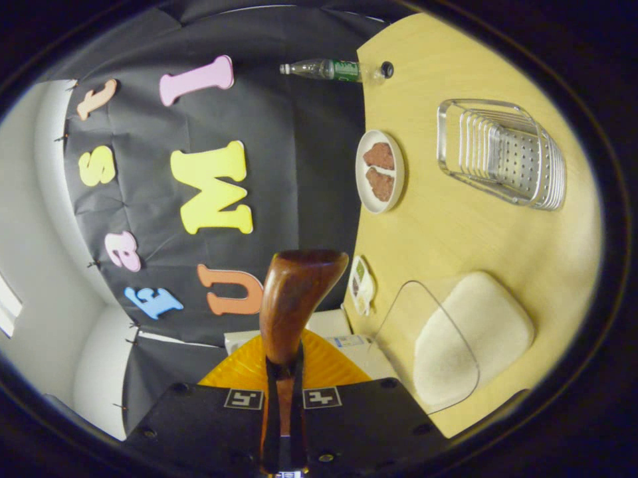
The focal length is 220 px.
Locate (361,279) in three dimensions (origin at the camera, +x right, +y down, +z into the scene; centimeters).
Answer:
(12.7, 13.4, 61.0)

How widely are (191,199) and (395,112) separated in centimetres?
70.9

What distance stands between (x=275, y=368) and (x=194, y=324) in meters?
1.165

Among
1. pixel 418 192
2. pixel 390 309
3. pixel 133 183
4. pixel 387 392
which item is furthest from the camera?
pixel 133 183

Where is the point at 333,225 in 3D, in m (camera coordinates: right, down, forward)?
(0.051, -0.054, 0.753)

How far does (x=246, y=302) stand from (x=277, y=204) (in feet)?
1.704

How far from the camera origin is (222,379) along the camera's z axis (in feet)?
0.211

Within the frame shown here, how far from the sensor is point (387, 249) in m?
0.486

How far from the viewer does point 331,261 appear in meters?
0.081

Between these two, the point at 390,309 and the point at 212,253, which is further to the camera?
the point at 212,253

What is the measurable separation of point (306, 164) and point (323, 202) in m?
0.152

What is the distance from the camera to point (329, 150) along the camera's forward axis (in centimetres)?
62.9

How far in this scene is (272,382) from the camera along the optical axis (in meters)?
0.068

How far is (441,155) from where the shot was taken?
264 millimetres

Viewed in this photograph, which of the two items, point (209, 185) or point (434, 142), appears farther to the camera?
point (209, 185)

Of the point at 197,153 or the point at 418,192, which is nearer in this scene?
the point at 418,192

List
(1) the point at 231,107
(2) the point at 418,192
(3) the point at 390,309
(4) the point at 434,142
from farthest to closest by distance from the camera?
(1) the point at 231,107 → (3) the point at 390,309 → (2) the point at 418,192 → (4) the point at 434,142

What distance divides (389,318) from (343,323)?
33.9cm

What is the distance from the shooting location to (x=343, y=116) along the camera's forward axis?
579 mm

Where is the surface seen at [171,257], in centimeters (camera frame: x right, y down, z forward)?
(-62.2, 8.7, 75.3)

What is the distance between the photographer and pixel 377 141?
1.391 ft

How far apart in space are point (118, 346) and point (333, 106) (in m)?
1.891

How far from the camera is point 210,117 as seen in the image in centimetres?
52.4
